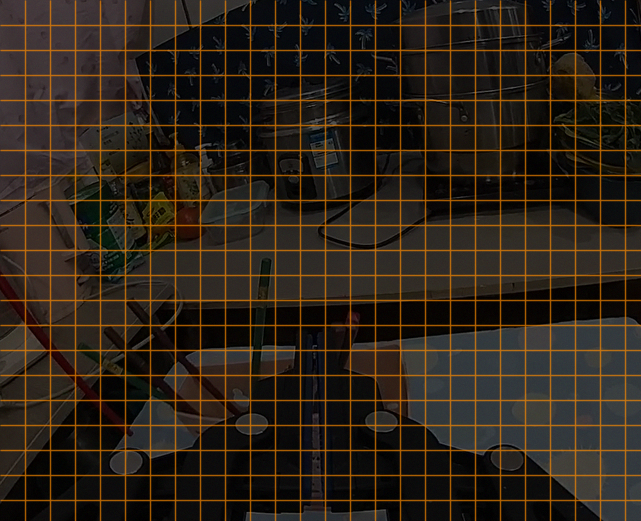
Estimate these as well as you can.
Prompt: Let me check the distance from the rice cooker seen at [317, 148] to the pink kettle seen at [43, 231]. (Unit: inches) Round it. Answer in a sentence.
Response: The estimated distance from the pink kettle seen at [43, 231] to the rice cooker seen at [317, 148] is 23 inches.

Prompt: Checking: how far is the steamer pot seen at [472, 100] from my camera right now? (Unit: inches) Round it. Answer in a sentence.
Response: Relative to the camera, the steamer pot seen at [472, 100] sits at a depth of 23 inches.

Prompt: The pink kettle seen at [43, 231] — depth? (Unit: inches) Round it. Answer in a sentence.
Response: Seen from the camera, the pink kettle seen at [43, 231] lies at a depth of 25 inches.

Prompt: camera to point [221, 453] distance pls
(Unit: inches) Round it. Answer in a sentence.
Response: Point [221, 453] sits 3 inches from the camera.

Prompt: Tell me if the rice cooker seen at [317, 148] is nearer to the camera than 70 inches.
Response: yep

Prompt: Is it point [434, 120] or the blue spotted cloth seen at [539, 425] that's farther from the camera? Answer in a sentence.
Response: Between point [434, 120] and the blue spotted cloth seen at [539, 425], the greater distance from the camera belongs to point [434, 120].

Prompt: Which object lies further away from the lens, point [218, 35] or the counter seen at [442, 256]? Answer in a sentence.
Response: Comparing how far point [218, 35] and the counter seen at [442, 256] are from the camera, the farther is point [218, 35].

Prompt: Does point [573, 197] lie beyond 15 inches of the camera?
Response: yep

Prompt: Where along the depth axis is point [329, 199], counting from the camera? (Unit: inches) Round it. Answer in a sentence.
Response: Point [329, 199] lies at roughly 33 inches from the camera.

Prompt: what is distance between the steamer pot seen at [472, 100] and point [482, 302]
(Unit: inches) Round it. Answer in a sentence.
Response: Measured in 3D, the distance from the steamer pot seen at [472, 100] to point [482, 302] is 13 inches.

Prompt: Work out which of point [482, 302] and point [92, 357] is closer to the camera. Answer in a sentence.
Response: Comparing point [482, 302] with point [92, 357], the nearer to the camera is point [92, 357].

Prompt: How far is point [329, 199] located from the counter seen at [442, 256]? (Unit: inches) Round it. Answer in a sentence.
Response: A straight line from point [329, 199] to the counter seen at [442, 256] would be 13 inches long.

